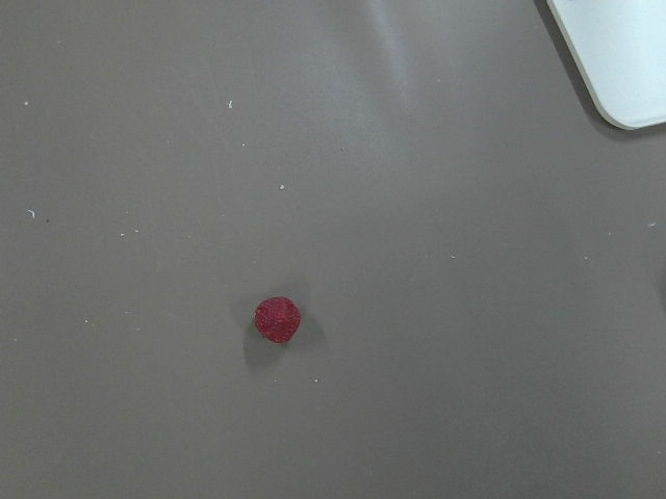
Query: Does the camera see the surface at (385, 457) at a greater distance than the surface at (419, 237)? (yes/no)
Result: No.
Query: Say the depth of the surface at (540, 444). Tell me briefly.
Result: The camera sees the surface at (540, 444) at a depth of 37.4 cm.
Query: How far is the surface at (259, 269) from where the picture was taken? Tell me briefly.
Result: The surface at (259, 269) sits 36.1 cm from the camera.
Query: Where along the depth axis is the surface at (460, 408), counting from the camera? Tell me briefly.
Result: The range from the camera to the surface at (460, 408) is 36.7 cm.
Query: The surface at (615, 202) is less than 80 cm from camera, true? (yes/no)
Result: Yes.
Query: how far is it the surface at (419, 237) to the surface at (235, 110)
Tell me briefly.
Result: The estimated distance from the surface at (235, 110) to the surface at (419, 237) is 18.2 cm.
